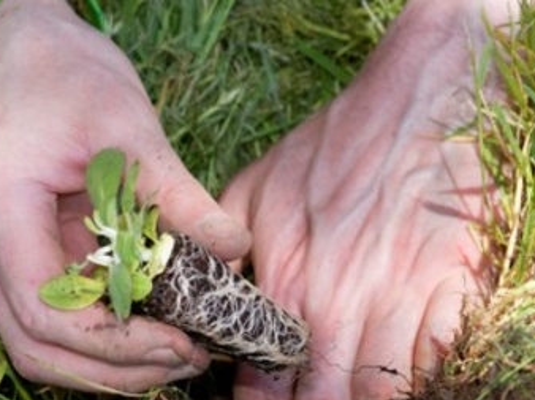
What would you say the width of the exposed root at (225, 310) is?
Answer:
Best guess: 2.2 centimetres.
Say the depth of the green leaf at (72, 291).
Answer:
That's 46.3 centimetres.
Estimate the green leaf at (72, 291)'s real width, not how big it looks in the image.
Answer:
It measures about 0.9 centimetres.
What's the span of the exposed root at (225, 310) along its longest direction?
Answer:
close to 4.9 centimetres
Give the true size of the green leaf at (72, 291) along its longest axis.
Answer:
It's 1.9 centimetres long.
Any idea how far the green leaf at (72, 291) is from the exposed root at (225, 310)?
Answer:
They're about 4.5 centimetres apart.
